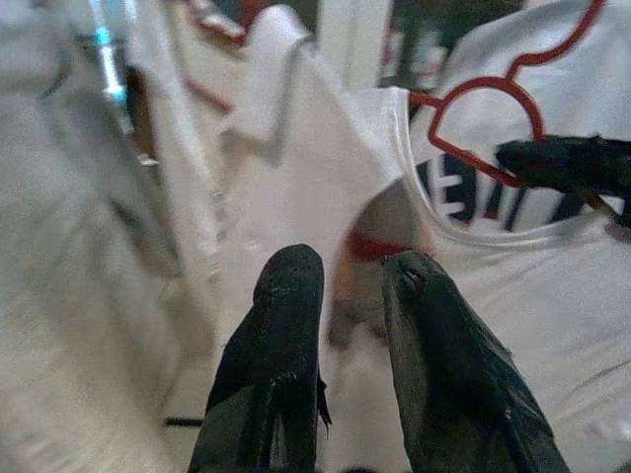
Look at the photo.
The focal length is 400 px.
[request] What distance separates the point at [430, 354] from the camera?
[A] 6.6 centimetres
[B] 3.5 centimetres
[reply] A
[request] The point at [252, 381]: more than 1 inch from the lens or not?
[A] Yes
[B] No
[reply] A
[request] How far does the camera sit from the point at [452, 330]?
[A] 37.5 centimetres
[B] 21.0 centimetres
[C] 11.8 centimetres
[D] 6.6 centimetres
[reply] D
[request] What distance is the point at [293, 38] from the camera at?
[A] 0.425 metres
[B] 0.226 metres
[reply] B
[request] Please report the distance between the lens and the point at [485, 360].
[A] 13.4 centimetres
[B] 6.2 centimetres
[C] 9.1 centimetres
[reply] B
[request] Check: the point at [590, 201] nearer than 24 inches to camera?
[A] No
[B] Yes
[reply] B
